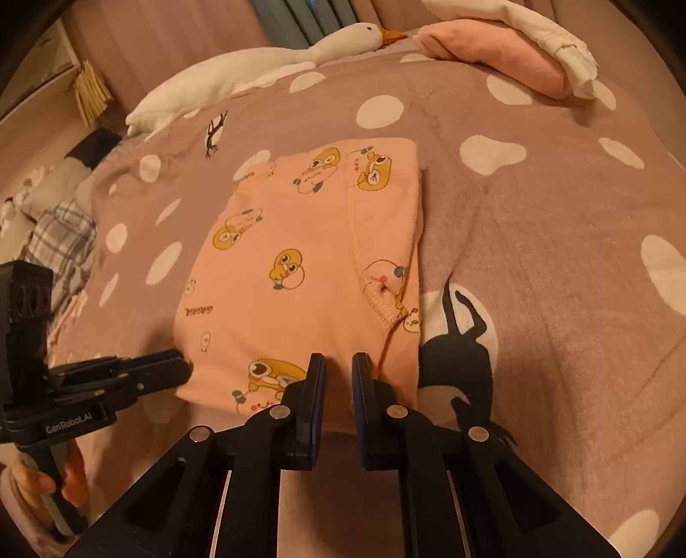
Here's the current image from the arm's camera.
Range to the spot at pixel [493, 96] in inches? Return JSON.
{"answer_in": 8.9}
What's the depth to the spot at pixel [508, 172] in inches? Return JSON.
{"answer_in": 6.1}
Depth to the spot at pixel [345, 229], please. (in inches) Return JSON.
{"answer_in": 5.9}
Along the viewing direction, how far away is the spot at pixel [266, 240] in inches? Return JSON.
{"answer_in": 6.9}
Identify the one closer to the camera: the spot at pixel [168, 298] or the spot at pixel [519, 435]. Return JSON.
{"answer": "spot at pixel [519, 435]"}
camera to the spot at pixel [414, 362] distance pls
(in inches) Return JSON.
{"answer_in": 4.2}
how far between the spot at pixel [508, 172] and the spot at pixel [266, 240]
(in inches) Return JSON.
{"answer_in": 7.3}
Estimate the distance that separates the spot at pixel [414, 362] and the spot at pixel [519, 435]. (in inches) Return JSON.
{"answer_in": 2.2}
